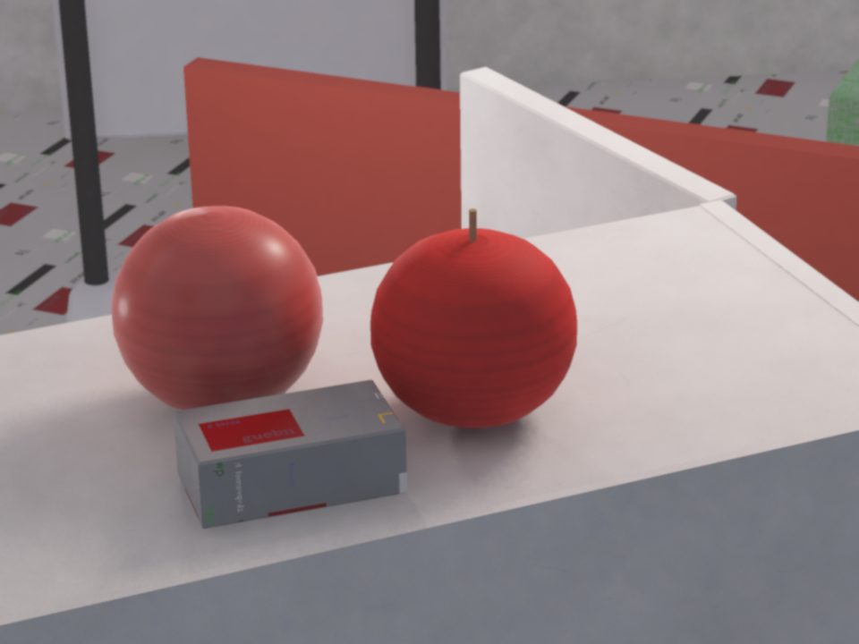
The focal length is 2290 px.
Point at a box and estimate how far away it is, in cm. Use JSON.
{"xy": [290, 453], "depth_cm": 66.7}
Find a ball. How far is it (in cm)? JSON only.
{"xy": [216, 309], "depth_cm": 69.1}
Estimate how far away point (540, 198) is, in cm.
98.3
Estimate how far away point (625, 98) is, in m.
4.364
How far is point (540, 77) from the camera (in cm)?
443.0
